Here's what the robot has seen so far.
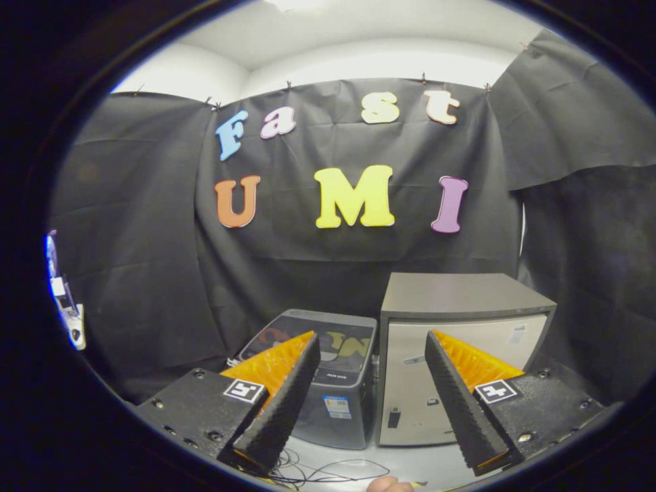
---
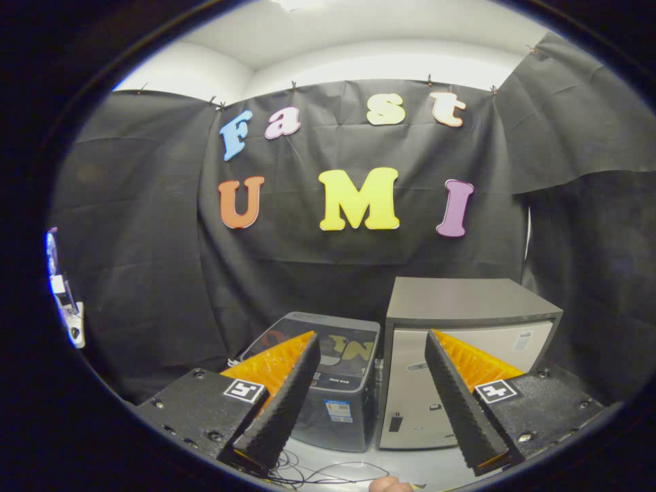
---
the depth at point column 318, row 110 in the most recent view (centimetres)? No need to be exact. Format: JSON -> {"value_cm": 99}
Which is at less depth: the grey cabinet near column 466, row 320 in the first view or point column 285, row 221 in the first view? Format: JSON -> {"value": "grey cabinet near column 466, row 320 in the first view"}
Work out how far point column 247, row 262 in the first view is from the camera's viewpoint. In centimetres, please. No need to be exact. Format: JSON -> {"value_cm": 121}
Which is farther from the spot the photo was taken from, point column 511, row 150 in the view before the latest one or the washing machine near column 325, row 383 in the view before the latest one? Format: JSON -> {"value": "point column 511, row 150 in the view before the latest one"}
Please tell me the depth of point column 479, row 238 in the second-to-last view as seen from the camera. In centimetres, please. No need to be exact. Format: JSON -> {"value_cm": 82}
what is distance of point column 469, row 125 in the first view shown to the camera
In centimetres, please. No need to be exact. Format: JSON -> {"value_cm": 77}
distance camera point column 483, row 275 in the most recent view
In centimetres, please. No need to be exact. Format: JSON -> {"value_cm": 81}
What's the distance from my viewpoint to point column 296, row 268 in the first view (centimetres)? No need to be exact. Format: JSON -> {"value_cm": 111}
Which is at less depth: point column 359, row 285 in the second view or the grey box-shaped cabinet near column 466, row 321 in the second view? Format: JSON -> {"value": "grey box-shaped cabinet near column 466, row 321 in the second view"}
